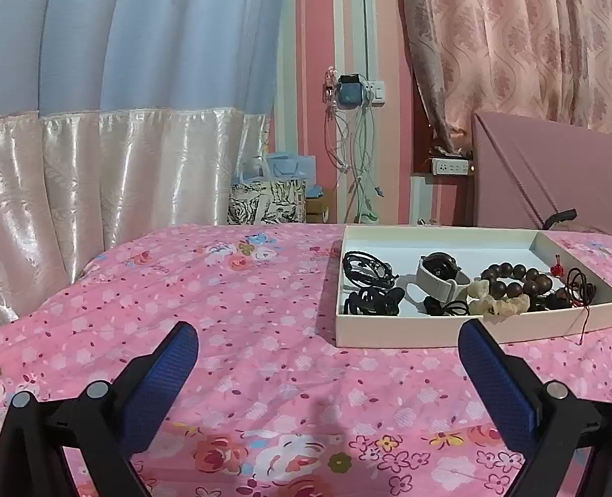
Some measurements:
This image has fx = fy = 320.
What's the depth to the spot at pixel (x=501, y=12)?
31.5 in
At which pixel can you see a shallow white box, and how far away, in inches? Not visible? Then just say 'n/a'.
(x=415, y=331), 9.6 in
Could you figure out which of the spot at pixel (x=360, y=161) and the spot at pixel (x=222, y=210) is farther away?
the spot at pixel (x=360, y=161)
